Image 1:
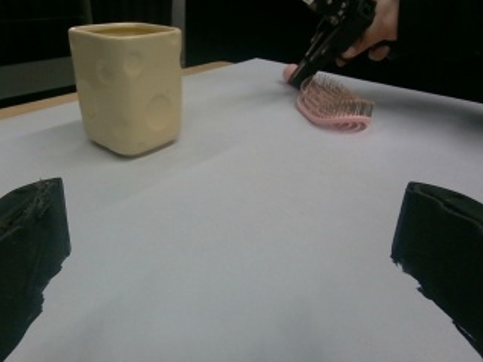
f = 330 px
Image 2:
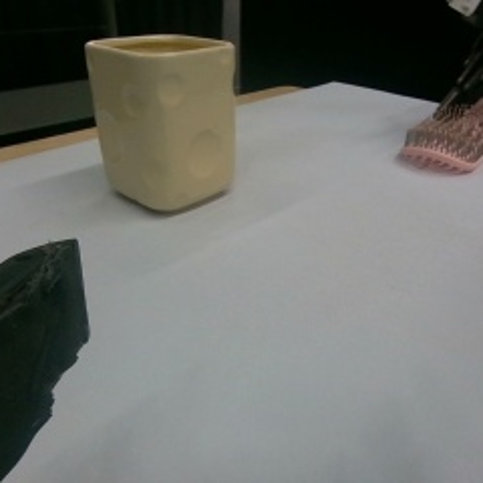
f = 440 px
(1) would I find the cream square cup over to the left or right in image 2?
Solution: Left
